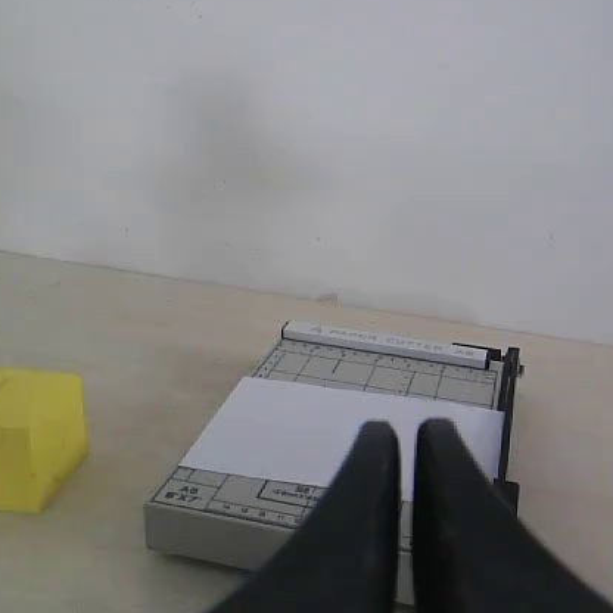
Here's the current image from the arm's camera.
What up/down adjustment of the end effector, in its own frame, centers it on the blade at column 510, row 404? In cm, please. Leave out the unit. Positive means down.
17.8

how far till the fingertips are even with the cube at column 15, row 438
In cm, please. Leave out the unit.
25.8

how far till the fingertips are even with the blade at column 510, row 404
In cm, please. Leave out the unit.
32.5

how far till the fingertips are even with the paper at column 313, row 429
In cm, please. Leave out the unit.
29.8

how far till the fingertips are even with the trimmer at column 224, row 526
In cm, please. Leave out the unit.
21.5

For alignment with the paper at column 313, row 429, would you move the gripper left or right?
left

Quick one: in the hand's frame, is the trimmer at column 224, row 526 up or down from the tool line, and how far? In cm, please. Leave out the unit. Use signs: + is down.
18.6

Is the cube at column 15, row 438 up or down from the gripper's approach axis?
down

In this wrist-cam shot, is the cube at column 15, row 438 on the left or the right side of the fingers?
left

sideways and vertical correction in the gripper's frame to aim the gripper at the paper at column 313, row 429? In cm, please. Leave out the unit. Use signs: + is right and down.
(-5.8, 18.0)

